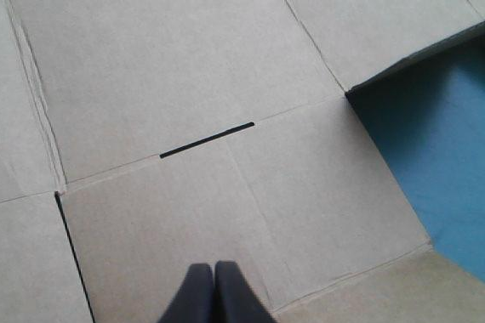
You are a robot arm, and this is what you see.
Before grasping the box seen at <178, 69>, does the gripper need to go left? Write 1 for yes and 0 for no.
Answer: 1
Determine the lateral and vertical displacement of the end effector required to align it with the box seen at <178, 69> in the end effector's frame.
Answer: 0.8 in left, 1.8 in up
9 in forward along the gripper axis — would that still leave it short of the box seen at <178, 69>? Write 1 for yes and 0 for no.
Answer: 0
